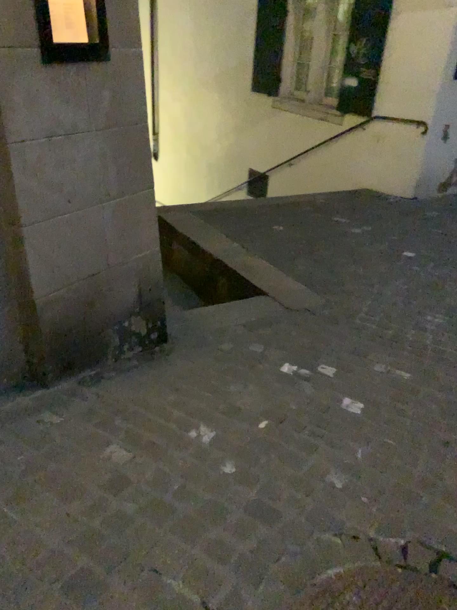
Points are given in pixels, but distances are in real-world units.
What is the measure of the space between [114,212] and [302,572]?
1.62 m

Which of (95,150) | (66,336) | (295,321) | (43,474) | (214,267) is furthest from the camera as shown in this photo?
(214,267)

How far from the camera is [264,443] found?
207 centimetres

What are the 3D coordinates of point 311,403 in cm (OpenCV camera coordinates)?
(40, 49, 239)

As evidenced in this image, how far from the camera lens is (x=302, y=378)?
258cm

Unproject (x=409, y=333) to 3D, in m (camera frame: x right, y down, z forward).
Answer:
(1.11, 0.21, 3.10)

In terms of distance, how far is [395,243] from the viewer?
15.2 feet

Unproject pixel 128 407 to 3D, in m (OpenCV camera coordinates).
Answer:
(-0.42, 0.47, 2.17)

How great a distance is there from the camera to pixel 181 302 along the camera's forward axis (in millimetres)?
4324

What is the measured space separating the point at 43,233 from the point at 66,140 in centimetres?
37

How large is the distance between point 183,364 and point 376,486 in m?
1.13

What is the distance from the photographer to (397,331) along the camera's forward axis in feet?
10.2

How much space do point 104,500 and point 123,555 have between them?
0.22m

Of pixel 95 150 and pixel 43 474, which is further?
pixel 95 150

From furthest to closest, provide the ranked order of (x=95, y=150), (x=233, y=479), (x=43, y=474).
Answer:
(x=95, y=150)
(x=233, y=479)
(x=43, y=474)

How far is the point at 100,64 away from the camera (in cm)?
202

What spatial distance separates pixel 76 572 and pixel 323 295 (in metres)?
2.53

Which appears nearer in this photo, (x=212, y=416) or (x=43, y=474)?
(x=43, y=474)

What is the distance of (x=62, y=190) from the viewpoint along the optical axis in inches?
78.9

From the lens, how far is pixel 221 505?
1.72 m

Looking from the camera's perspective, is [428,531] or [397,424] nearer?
[428,531]

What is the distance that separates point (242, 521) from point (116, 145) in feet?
5.22

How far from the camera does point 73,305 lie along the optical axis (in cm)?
222
